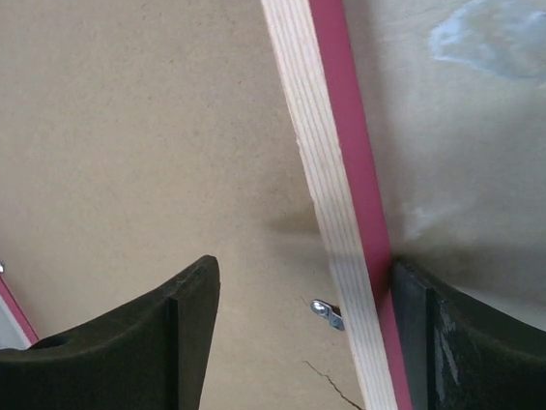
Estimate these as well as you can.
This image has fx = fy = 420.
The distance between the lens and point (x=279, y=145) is 0.15 m.
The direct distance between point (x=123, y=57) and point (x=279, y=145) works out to 0.08 m.
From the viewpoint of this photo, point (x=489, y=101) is 0.11 m away.
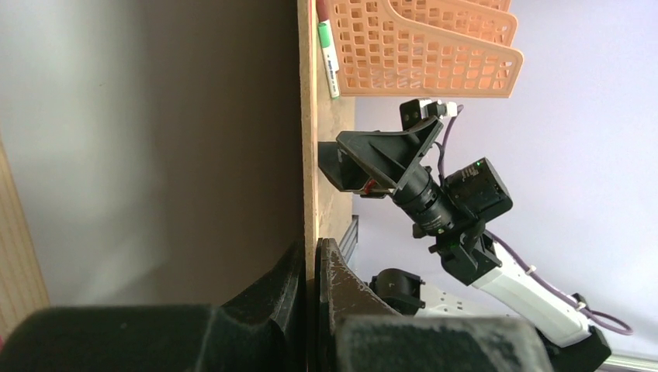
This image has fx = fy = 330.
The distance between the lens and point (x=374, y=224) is 0.85 m.
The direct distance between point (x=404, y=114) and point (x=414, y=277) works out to 0.28 m.
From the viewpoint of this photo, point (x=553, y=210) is 0.73 m away.
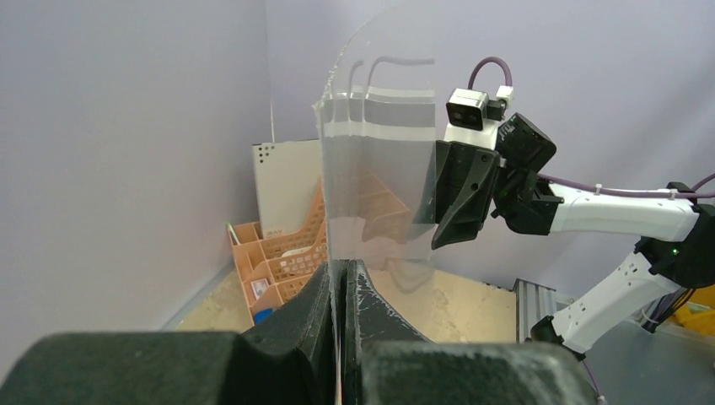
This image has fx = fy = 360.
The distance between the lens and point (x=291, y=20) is 0.85 m.
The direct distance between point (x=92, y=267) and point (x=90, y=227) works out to 0.07 m.
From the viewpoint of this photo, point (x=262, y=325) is 0.08 m away.
